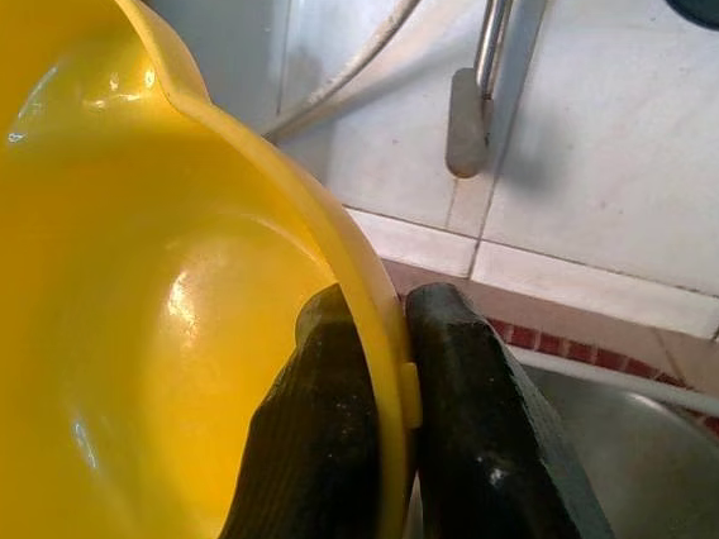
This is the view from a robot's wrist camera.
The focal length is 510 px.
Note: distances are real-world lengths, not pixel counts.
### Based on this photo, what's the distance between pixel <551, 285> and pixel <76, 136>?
38 cm

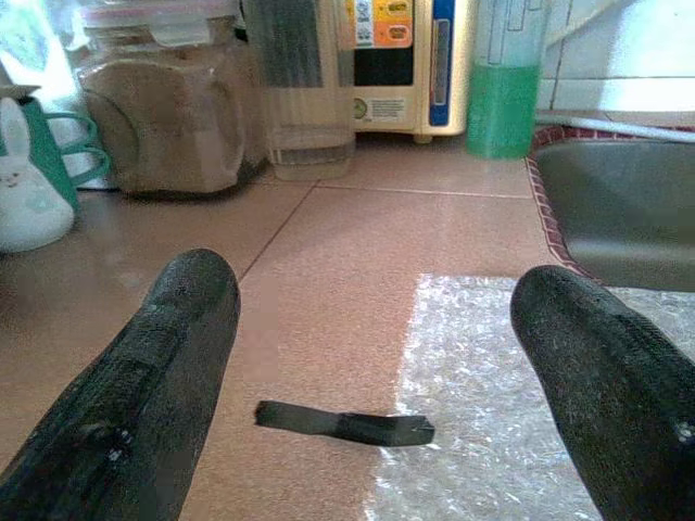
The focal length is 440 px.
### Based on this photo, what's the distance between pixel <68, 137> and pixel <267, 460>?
31 cm

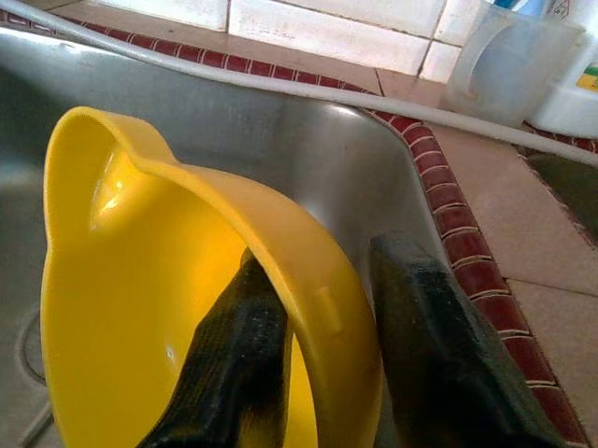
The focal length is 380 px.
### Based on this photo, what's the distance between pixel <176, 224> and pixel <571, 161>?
32 cm

